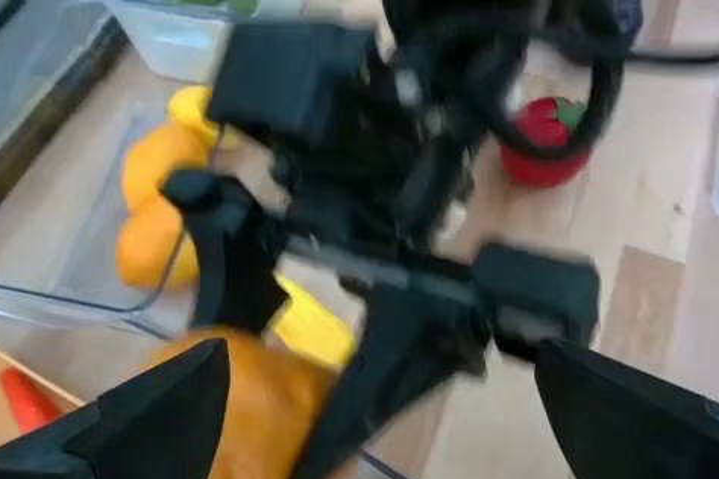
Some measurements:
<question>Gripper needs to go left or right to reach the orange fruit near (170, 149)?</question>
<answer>Left.</answer>
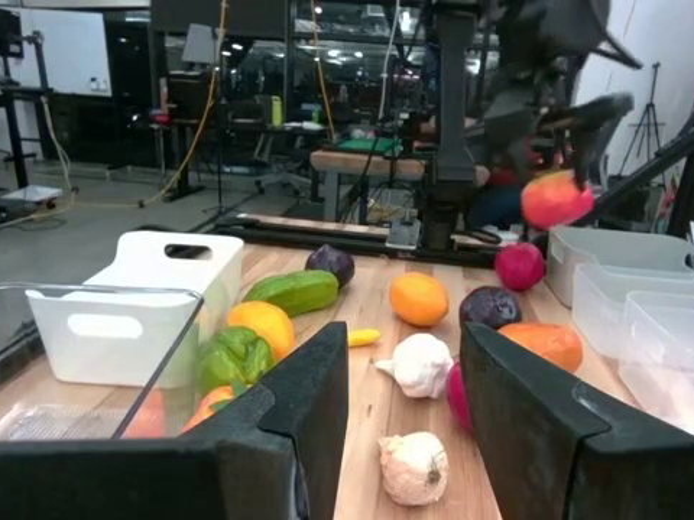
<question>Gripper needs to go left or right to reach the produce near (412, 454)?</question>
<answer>Right.</answer>
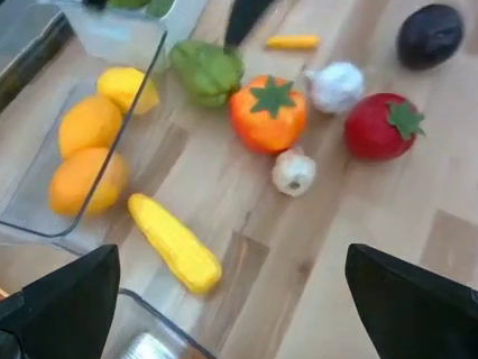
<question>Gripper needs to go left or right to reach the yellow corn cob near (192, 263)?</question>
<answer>Left.</answer>
